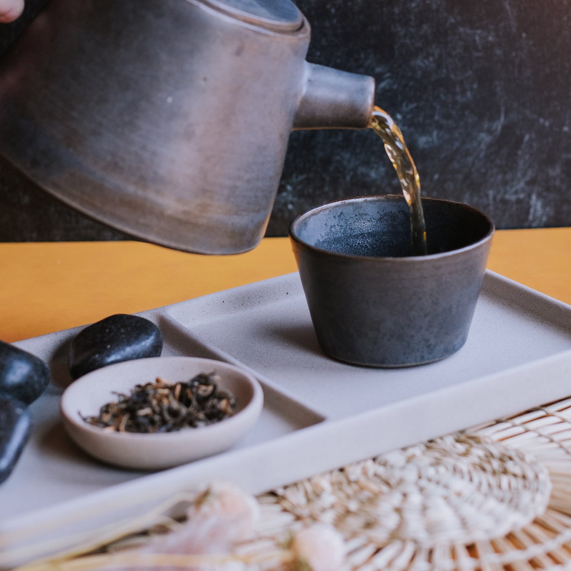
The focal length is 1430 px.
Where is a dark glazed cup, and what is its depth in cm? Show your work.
Pixel: (391, 279)
Edges: (300, 275), (481, 281)
Size in the image = √((481 - 300)² + (281 - 275)²) = 181 px
True size ≈ 8.4 cm
Distance from the camera = focal length · true size / size in the image = 1430 · 8.4 / 181 = 66.4 cm
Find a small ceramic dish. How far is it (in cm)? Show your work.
Pixel: (158, 442)
Edges: (62, 418), (263, 404)
Size in the image = √((263 - 62)² + (418 - 404)²) = 201 px
True size ≈ 8.3 cm
Distance from the camera = focal length · true size / size in the image = 1430 · 8.3 / 201 = 59.0 cm
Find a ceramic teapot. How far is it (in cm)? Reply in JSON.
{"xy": [159, 94], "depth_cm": 57.8}
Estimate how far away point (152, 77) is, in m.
0.579
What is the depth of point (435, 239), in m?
0.731
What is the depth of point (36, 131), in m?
0.581
